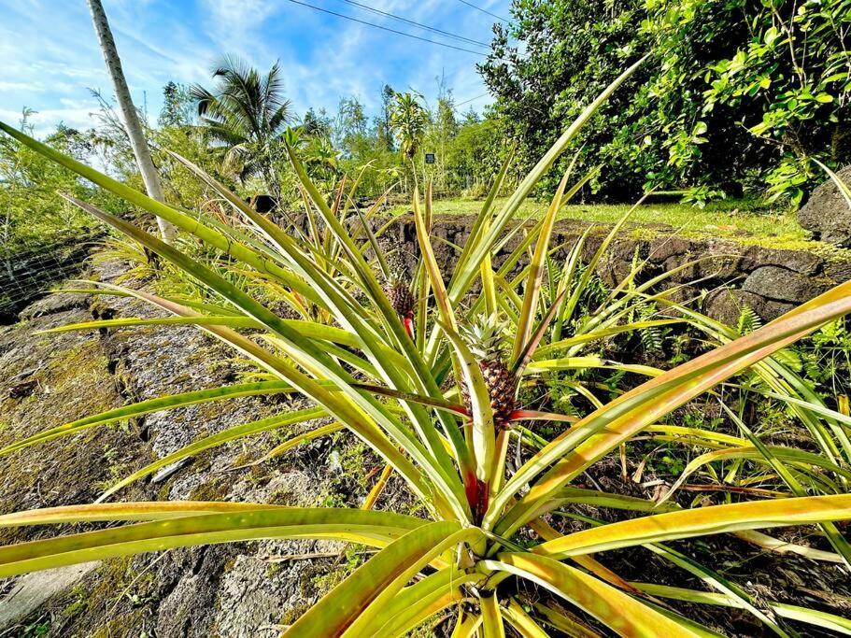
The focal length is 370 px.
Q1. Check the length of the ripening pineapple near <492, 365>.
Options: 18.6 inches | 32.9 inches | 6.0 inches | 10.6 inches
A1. 6.0 inches

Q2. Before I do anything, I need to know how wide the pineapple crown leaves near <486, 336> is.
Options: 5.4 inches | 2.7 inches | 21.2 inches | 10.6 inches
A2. 2.7 inches

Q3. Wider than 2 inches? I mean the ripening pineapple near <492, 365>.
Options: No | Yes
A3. Yes

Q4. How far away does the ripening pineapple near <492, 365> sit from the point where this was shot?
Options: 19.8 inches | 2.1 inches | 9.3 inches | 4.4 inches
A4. 19.8 inches

